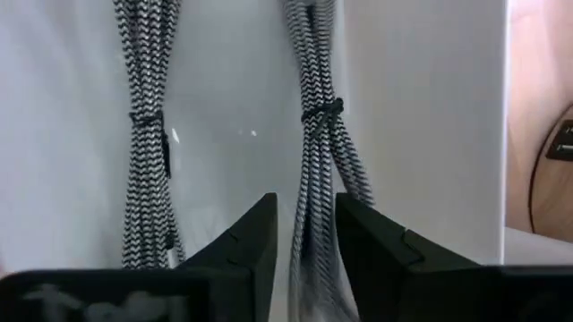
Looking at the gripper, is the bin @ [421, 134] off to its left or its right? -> right
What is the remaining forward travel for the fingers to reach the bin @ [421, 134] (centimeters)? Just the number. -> 6.2
